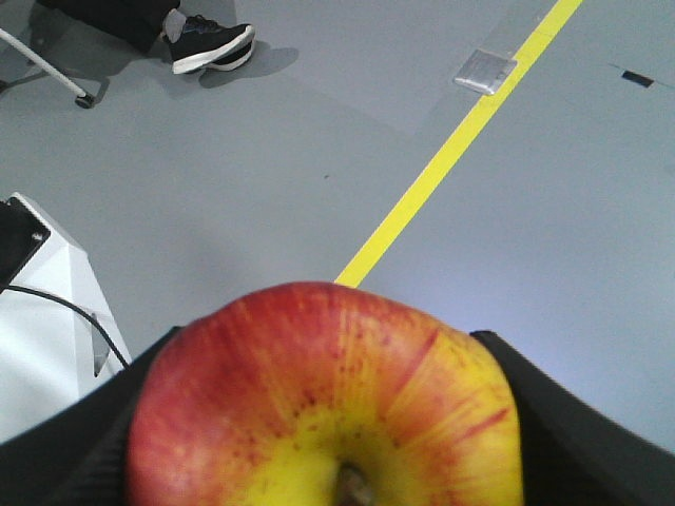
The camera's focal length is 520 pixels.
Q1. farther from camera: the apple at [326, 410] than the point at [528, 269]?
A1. no

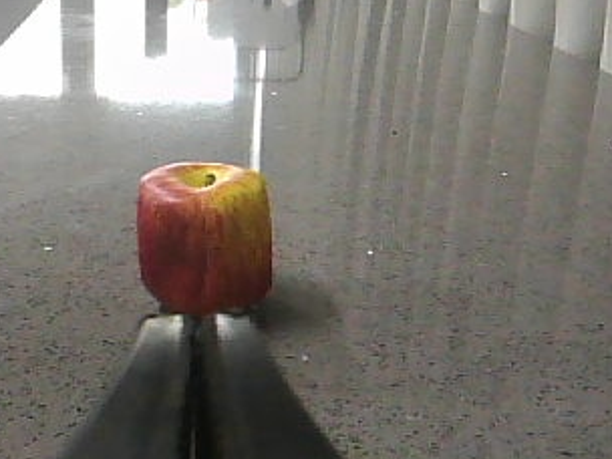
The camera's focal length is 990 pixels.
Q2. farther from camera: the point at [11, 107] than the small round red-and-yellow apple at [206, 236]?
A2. yes

